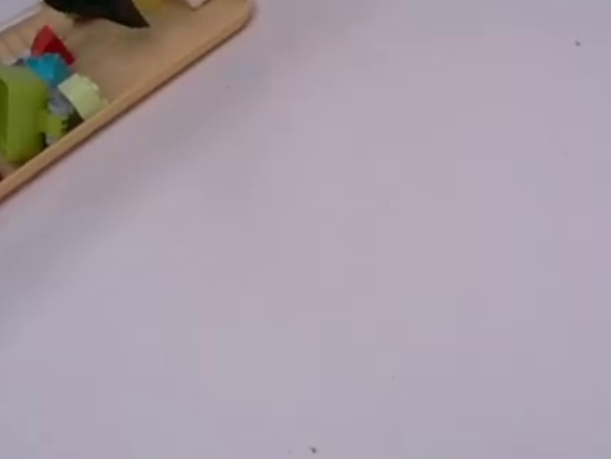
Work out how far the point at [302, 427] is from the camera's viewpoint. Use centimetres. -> Its depth is about 31.4 centimetres.
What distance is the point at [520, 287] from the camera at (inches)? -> About 12.7 inches.
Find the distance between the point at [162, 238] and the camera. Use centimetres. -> Close to 42.0 centimetres.
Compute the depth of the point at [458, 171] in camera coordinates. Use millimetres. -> It's roughly 378 millimetres from the lens.
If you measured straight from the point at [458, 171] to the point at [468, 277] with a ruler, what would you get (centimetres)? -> About 7.2 centimetres, straight-line.
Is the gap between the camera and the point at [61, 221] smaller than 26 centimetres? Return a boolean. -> false
